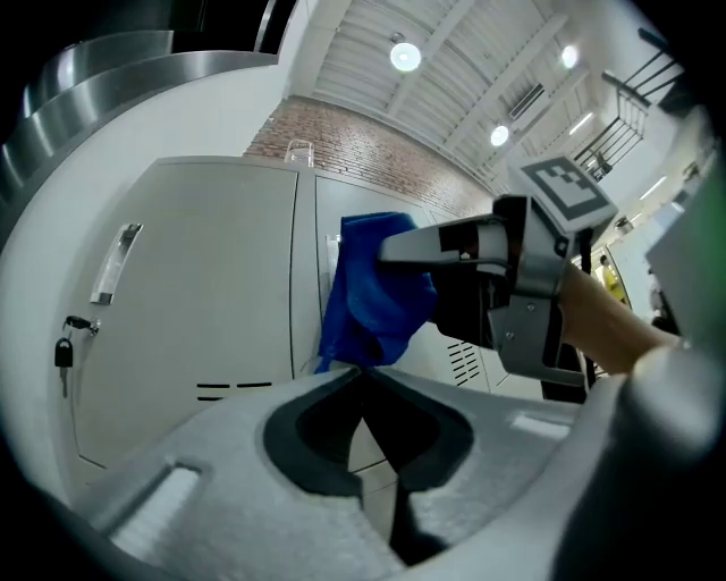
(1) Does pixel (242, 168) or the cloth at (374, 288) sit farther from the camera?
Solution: pixel (242, 168)
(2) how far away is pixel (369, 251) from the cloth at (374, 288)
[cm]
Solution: 3.8
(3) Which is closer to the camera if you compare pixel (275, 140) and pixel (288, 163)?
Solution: pixel (288, 163)
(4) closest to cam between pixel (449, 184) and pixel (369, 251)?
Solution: pixel (369, 251)
